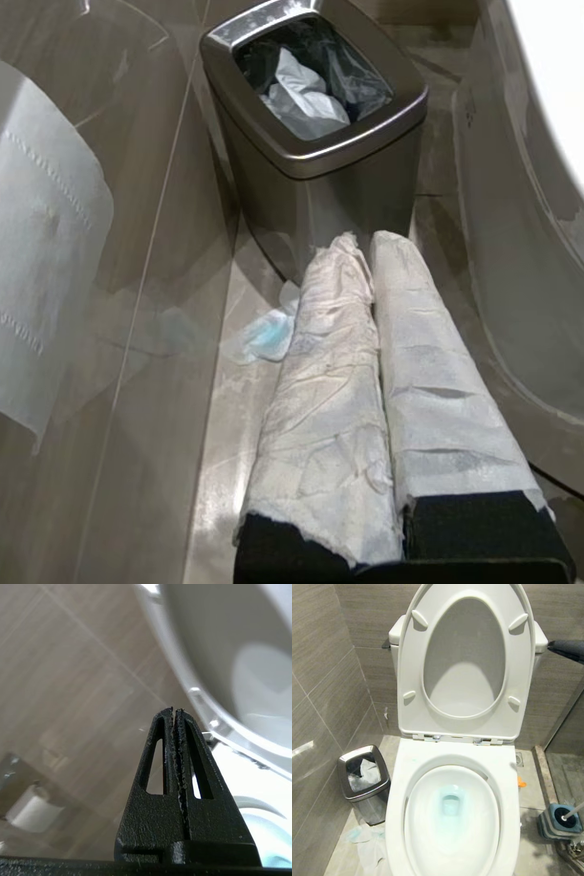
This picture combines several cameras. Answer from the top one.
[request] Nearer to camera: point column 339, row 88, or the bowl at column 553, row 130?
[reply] The bowl at column 553, row 130
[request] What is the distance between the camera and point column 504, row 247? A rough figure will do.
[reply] Approx. 72 centimetres
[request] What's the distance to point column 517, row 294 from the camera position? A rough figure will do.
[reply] Approx. 71 centimetres
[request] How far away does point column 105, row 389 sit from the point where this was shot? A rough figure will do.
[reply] Approx. 49 centimetres
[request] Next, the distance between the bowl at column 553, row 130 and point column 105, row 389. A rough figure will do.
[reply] Approx. 38 centimetres
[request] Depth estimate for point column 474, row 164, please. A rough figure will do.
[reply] Approx. 83 centimetres
